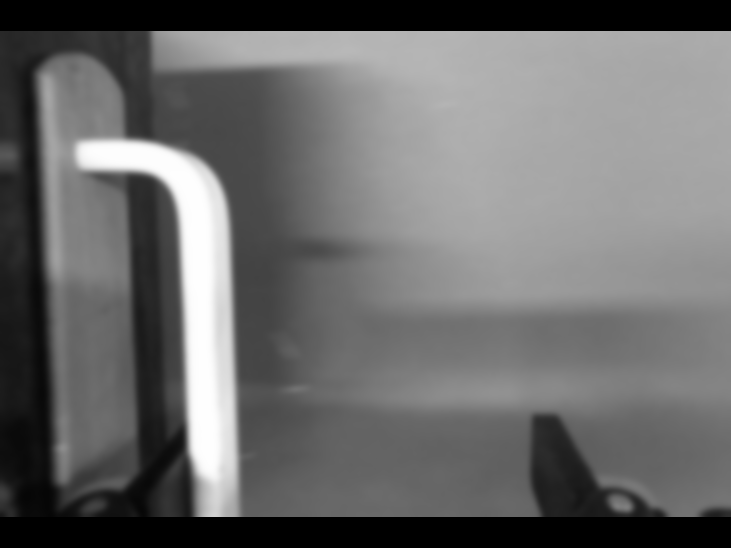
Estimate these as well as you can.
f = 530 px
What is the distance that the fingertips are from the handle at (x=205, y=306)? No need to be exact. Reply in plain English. roughly 7 centimeters
